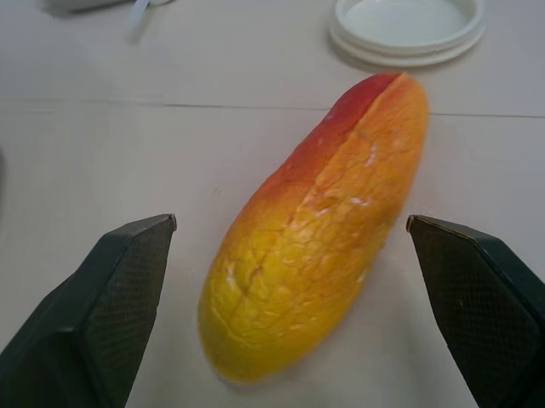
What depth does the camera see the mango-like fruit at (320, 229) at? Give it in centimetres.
9.0
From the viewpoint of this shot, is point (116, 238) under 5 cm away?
no
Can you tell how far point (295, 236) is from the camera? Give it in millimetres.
88
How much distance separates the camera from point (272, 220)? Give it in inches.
3.6
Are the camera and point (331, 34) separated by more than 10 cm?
yes
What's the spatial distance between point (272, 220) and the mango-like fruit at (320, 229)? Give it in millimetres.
13
